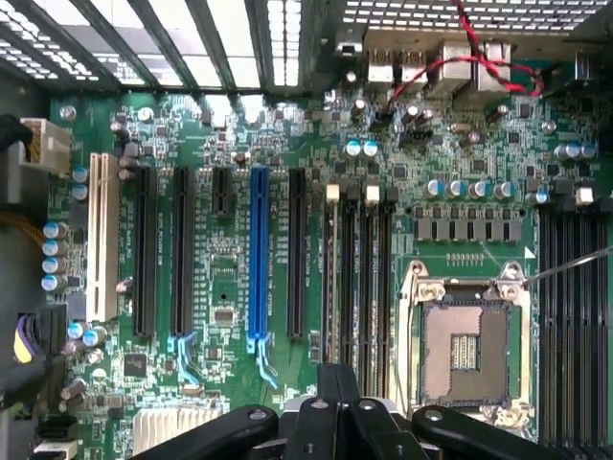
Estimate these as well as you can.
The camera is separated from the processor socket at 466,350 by 213mm.
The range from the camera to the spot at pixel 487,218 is 215mm.
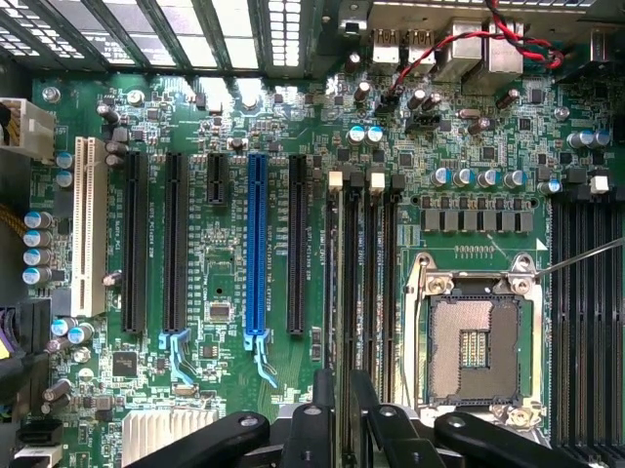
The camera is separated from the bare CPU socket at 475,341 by 207mm.
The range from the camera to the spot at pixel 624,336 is 211mm.
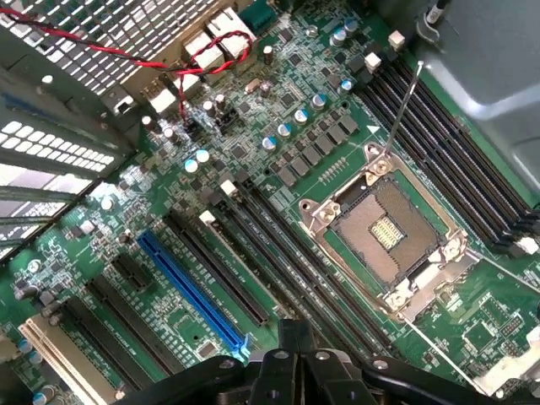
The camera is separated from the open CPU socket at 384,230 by 214mm.
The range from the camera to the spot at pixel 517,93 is 181mm.
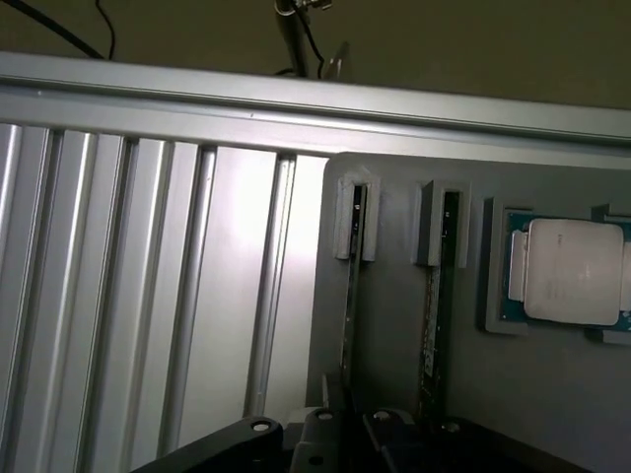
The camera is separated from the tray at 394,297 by 170mm.
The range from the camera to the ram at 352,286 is 155mm.
